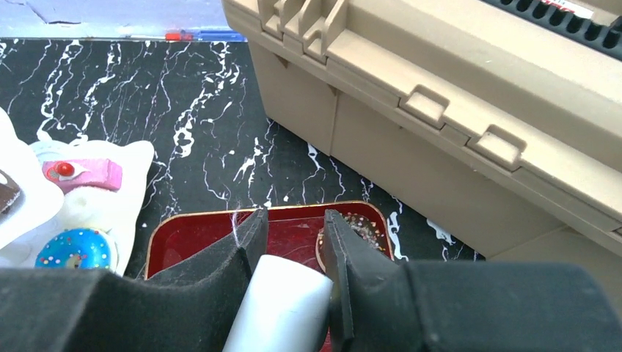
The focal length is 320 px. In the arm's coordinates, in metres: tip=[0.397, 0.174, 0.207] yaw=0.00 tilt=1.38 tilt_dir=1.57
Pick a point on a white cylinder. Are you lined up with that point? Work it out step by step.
White cylinder: pixel (279, 323)
Spot straight below the gripper: (303, 290)
Offset right in the picture ~ -0.001 m
Offset up in the picture ~ -0.050 m
Picture right, in the arm's axes = (cos(yaw), sin(yaw)) = (cos(0.00), sin(0.00)) = (1.000, 0.000)
Picture up, in the arm's axes = (-sin(yaw), cos(yaw)) = (0.000, 1.000)
Move = offset right * picture right + offset up * picture up = -0.001 * (1.000, 0.000) + (-0.050) * (0.000, 1.000) = (-0.001, -0.050) m
New position = tip + move = (0.397, 0.174) + (-0.001, -0.050) = (0.396, 0.124) m
Distance to move = sqrt((-0.001)**2 + (-0.050)**2) = 0.050 m
Lined up (within 0.02 m)? 0.050 >= 0.02, so no
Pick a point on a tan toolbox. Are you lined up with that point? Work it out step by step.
Tan toolbox: pixel (460, 104)
Spot straight below the gripper: (303, 290)
Offset right in the picture ~ 0.099 m
Offset up in the picture ~ 0.073 m
Picture right, in the arm's axes = (cos(yaw), sin(yaw)) = (cos(0.00), sin(0.00)) = (1.000, 0.000)
Picture up, in the arm's axes = (-sin(yaw), cos(yaw)) = (0.000, 1.000)
Move = offset right * picture right + offset up * picture up = 0.099 * (1.000, 0.000) + 0.073 * (0.000, 1.000) = (0.099, 0.073) m
New position = tip + move = (0.397, 0.174) + (0.099, 0.073) = (0.496, 0.247) m
Distance to move = sqrt(0.099**2 + 0.073**2) = 0.123 m
Lined up (within 0.02 m)? 0.123 >= 0.02, so no
